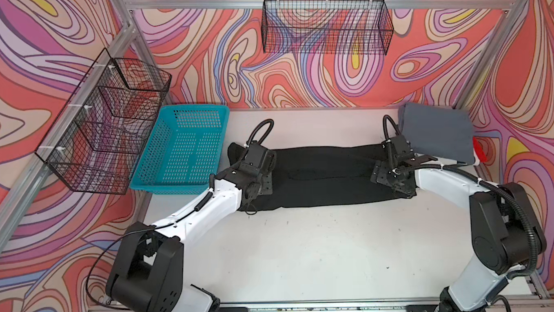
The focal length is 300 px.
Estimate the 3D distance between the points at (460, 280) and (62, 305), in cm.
88.7
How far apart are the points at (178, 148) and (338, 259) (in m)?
0.691
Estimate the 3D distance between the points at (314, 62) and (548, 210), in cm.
85.3
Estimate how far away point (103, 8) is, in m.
0.858
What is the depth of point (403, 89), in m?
1.227
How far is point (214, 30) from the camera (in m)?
1.024
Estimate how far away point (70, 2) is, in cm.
73.4
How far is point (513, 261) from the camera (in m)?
0.477
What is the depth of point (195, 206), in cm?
52.4
